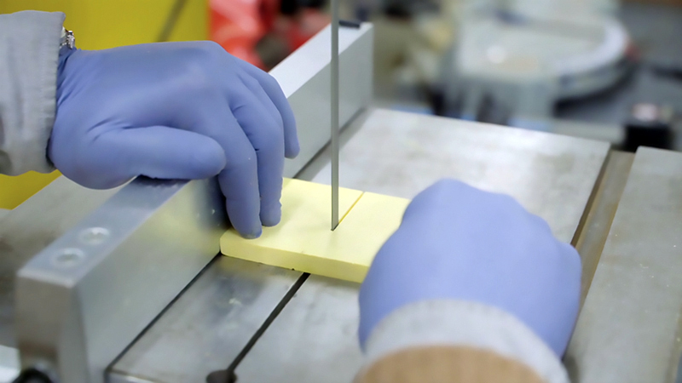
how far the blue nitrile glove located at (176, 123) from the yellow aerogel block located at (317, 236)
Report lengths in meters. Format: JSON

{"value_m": 0.112}

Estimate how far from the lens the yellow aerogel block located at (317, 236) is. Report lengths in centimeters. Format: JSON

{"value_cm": 63.6}

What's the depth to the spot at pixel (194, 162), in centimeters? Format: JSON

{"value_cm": 58.4}

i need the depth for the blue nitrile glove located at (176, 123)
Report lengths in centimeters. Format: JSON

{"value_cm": 61.0}

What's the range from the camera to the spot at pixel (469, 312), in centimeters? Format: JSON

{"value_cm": 45.5}

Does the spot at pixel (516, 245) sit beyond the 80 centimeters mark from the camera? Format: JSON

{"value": false}

